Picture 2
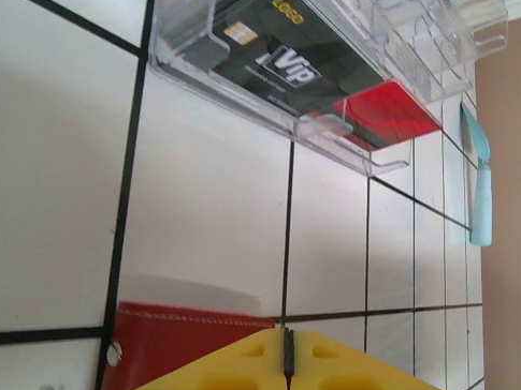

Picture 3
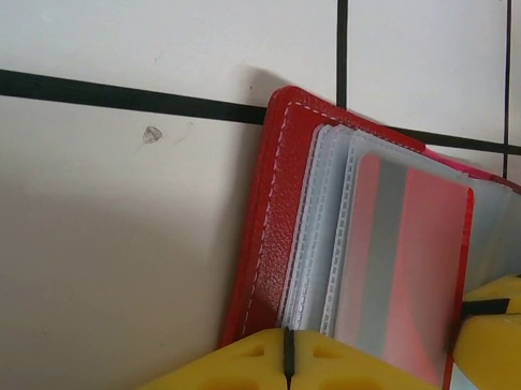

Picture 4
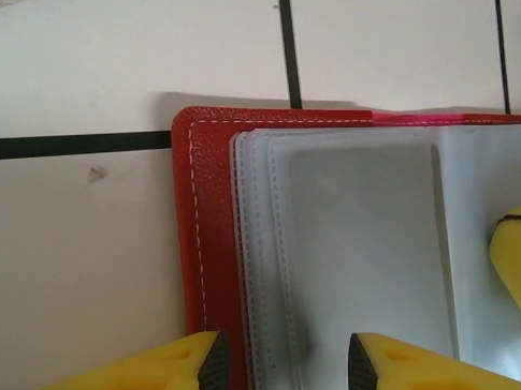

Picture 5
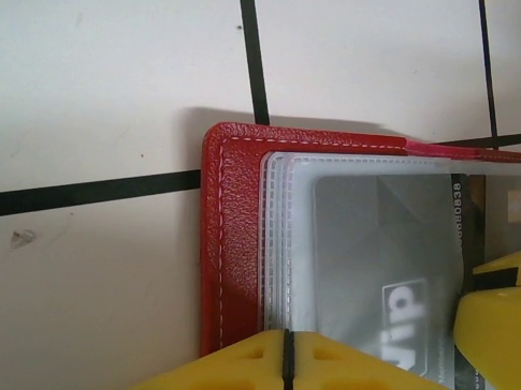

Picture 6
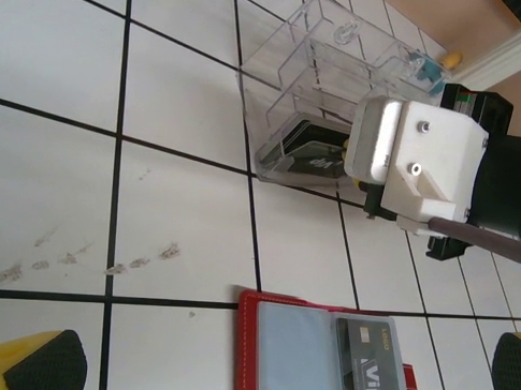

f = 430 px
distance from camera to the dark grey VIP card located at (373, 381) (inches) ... 12
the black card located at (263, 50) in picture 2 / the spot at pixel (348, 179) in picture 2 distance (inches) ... 5
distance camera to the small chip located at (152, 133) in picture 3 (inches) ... 3
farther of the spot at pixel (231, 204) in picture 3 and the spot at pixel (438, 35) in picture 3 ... spot at pixel (438, 35) in picture 3
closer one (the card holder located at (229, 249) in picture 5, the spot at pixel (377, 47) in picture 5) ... card holder located at (229, 249) in picture 5
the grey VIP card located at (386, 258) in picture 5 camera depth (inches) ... 4
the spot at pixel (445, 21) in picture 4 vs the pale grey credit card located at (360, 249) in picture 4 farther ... spot at pixel (445, 21) in picture 4
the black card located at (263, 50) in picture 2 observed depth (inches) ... 7
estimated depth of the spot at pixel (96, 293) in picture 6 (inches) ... 9
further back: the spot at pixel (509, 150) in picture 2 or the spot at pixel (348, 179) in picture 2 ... spot at pixel (509, 150) in picture 2
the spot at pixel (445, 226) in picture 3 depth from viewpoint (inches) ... 5
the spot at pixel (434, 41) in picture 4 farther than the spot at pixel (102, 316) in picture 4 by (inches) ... 2
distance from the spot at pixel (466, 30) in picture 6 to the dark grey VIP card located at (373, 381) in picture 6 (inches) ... 29
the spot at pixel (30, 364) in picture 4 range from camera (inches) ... 3
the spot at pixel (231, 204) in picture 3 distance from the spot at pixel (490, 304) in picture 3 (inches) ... 3
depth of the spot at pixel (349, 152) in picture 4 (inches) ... 4
